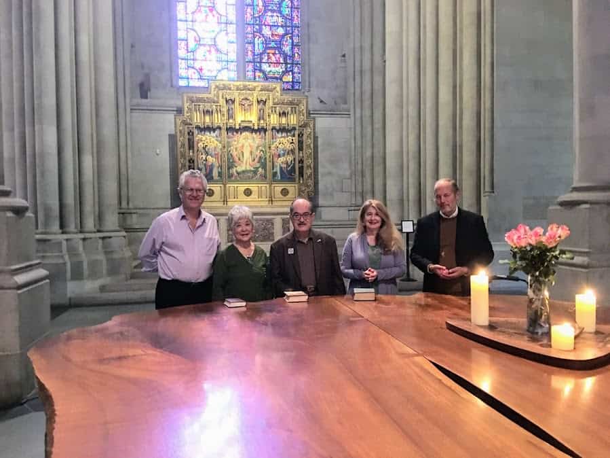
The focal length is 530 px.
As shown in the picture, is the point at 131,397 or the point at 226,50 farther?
the point at 226,50

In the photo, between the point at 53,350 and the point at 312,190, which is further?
the point at 312,190

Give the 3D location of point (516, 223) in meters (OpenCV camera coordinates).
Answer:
(3.34, -0.08, 8.33)

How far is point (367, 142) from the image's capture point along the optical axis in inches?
502

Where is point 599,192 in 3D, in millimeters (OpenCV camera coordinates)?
(2447, -302, 4379)

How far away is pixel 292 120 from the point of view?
38.6 ft

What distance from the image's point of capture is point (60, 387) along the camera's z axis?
1579mm

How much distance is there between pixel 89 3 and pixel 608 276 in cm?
828

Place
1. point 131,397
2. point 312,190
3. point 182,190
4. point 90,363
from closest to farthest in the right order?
point 131,397
point 90,363
point 182,190
point 312,190

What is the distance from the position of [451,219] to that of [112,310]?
4788 mm

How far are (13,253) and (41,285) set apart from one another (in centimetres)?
42

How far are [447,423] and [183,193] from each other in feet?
8.36

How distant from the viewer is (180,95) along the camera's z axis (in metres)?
12.2

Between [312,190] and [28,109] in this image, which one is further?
[312,190]

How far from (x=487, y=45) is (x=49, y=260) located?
23.8ft

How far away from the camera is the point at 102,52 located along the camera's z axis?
29.2 feet

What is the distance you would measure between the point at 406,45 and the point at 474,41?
1.71 metres

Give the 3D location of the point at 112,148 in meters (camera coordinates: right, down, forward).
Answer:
(-3.33, -1.39, 9.12)

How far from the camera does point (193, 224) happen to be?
350cm

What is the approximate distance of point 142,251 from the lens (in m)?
3.51

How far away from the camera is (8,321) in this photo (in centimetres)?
373

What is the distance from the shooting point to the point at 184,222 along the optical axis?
3.49 m

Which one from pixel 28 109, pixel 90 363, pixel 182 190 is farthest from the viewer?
pixel 28 109
